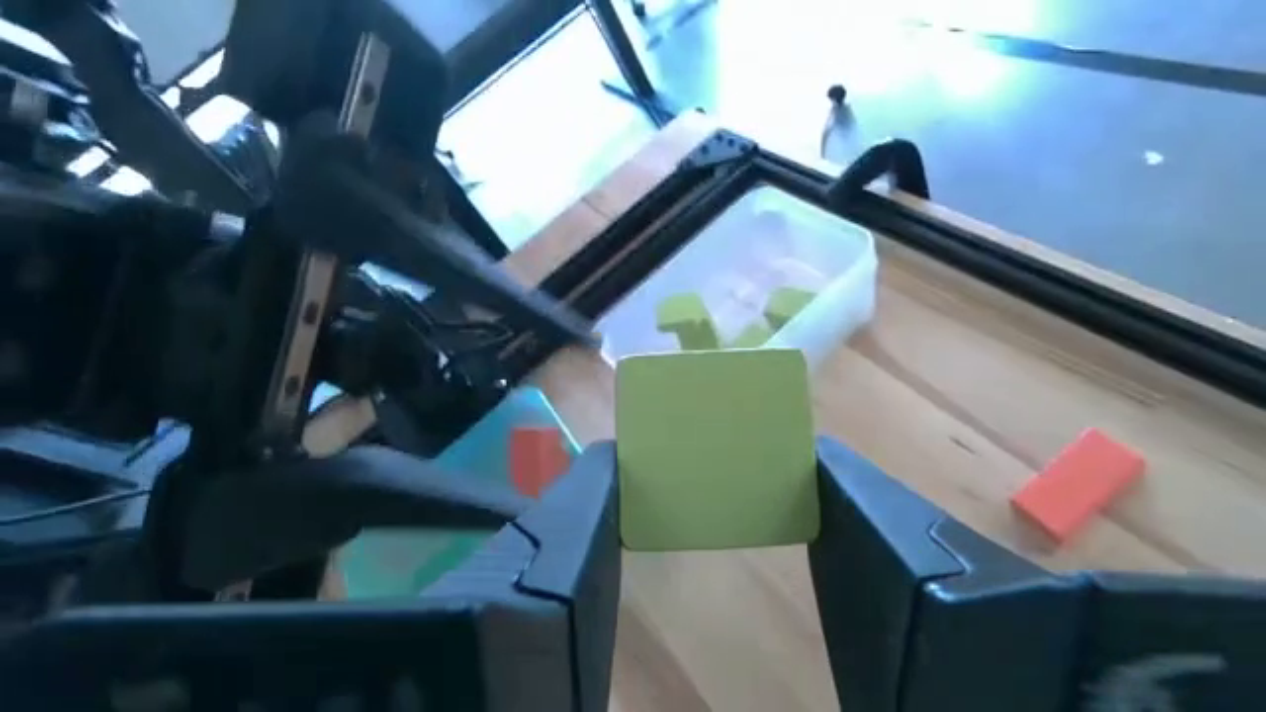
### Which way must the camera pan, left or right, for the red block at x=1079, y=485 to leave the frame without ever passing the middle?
Left.

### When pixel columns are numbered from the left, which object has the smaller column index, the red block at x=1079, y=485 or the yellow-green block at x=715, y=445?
The yellow-green block.

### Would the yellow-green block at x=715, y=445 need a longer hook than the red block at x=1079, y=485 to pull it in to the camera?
No.

